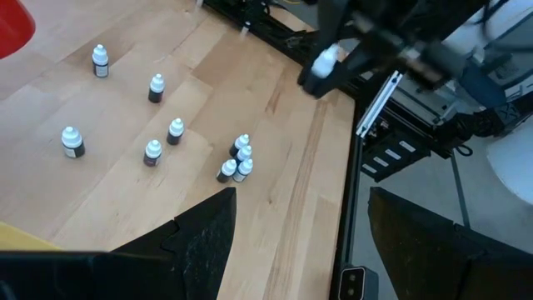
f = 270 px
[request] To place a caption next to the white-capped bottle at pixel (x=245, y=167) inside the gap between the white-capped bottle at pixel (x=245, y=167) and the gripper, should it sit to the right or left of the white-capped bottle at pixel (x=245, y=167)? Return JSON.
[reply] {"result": "right"}
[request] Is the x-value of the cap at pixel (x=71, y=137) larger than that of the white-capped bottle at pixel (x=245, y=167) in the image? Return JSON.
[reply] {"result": "no"}
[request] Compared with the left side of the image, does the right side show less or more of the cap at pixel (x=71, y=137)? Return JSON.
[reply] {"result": "less"}
